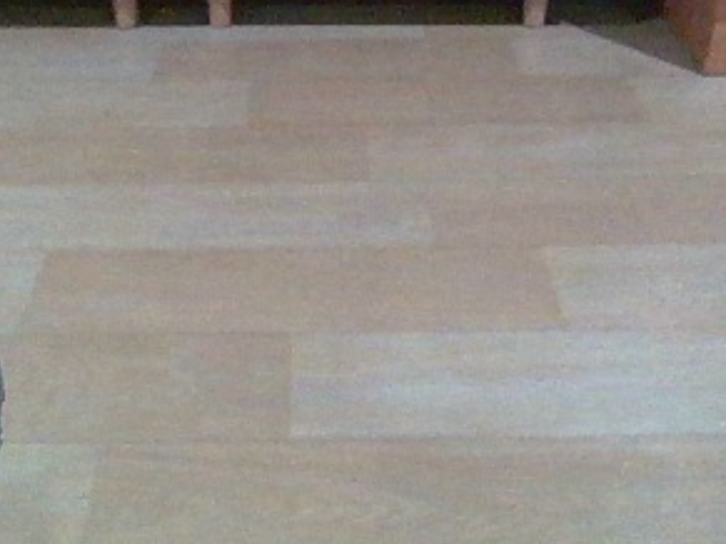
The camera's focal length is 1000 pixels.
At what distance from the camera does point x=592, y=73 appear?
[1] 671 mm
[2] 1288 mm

2

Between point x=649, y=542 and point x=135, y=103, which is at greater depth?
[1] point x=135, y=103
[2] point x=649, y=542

1

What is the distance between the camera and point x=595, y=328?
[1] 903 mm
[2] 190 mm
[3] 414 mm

1

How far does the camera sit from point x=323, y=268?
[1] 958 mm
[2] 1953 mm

1

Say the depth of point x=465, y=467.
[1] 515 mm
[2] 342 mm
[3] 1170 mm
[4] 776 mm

4

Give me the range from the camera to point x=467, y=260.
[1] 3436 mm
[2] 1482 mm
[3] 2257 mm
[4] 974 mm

4

